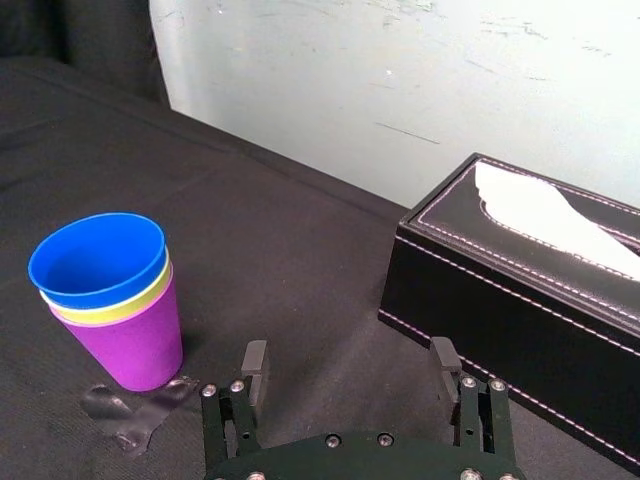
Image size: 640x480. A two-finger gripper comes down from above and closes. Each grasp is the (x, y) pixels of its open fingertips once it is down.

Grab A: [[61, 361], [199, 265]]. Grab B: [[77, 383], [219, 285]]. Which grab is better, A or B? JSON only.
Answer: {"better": "A", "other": "slips"}

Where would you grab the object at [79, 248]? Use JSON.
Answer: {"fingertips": [[30, 323], [189, 260]]}

